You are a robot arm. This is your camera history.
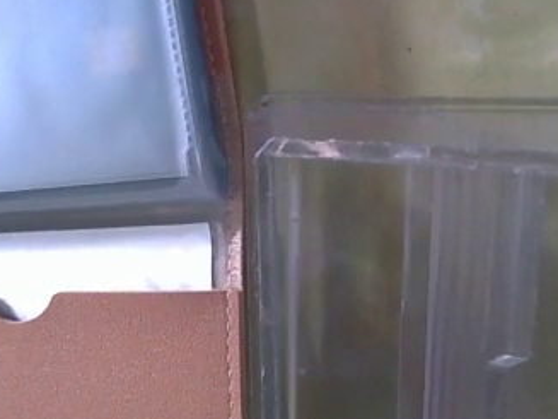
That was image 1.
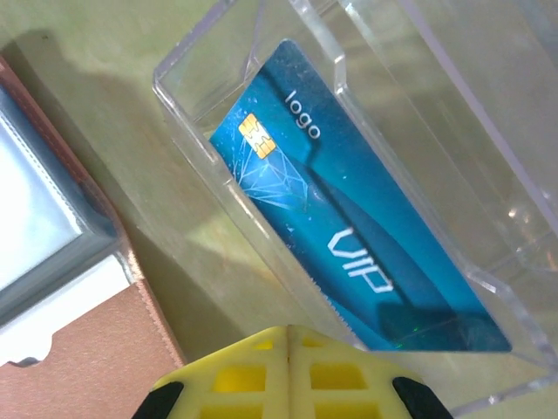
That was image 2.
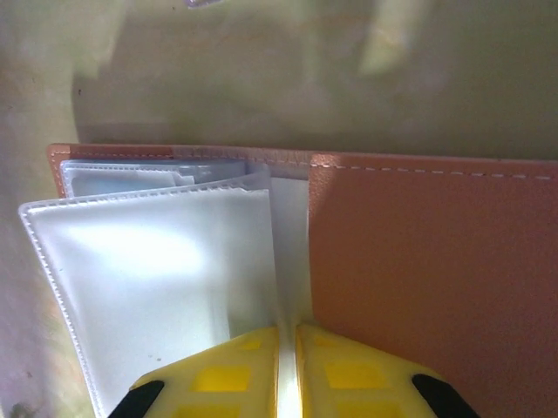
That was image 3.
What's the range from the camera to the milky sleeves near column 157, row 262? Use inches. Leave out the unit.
3.8
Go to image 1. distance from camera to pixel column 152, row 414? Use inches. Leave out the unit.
5.3
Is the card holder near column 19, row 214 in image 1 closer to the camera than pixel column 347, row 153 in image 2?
No.
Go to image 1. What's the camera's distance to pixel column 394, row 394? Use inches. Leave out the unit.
5.4
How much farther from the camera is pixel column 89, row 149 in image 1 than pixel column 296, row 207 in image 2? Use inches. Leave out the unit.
1.6
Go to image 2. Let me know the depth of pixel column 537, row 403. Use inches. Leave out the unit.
4.9
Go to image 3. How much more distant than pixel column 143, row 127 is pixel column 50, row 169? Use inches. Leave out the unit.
1.3
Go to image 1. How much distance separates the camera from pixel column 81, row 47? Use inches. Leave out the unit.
4.9
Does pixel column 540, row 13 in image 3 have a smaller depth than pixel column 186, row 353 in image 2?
Yes.
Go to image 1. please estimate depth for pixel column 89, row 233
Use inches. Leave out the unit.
5.5
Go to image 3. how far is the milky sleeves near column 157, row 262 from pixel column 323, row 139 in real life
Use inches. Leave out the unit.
2.3
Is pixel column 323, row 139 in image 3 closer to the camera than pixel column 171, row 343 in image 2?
Yes.
